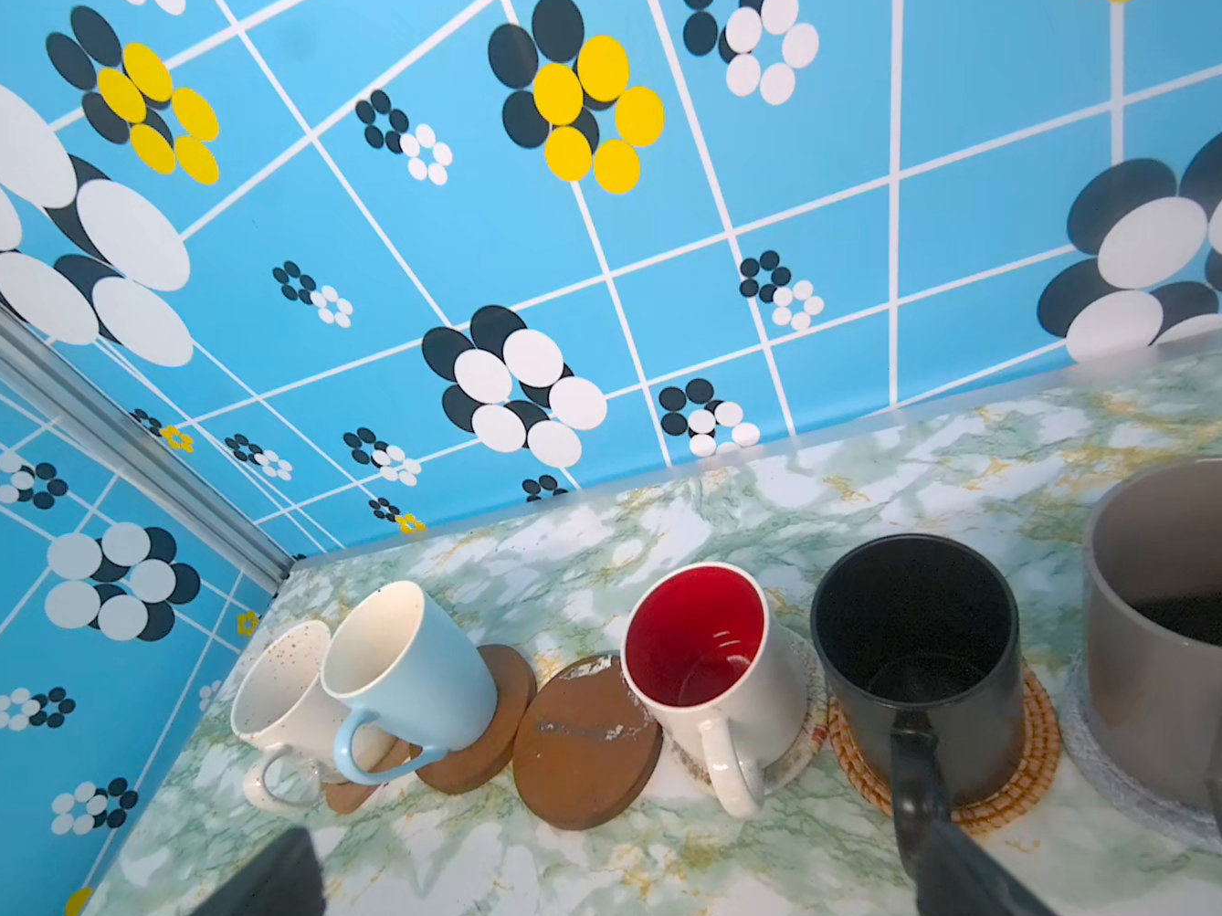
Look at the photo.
Which of the bare brown coaster near column 471, row 765 and the rattan coaster near column 989, row 815 is at the front, depth-wise?
[1] the bare brown coaster
[2] the rattan coaster
2
Teleop here, how wide is the red-lined white mug near column 709, row 667 so I can set the jaws?
[1] 1.8 in
[2] 0.7 in
[3] 1.1 in
[4] 2.9 in
4
The red-lined white mug near column 709, row 667 — depth?
[1] 15.0 in
[2] 49.3 in
[3] 27.2 in
1
